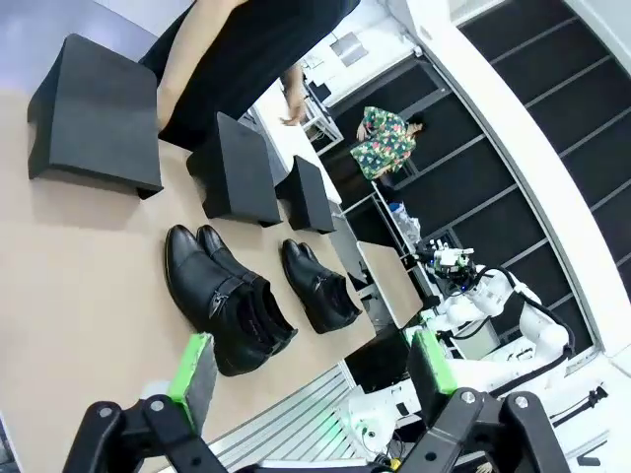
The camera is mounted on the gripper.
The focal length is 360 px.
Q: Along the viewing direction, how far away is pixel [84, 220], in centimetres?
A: It's roughly 44.7 centimetres from the lens.
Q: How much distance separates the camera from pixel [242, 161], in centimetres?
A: The camera is 80.2 centimetres from pixel [242, 161].
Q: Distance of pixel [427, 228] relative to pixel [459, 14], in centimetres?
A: Around 339.5 centimetres.
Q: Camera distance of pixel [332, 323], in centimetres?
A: It's 86.5 centimetres away.
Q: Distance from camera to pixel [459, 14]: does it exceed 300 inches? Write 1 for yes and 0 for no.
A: 0
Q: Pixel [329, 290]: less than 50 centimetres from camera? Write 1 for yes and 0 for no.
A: 0
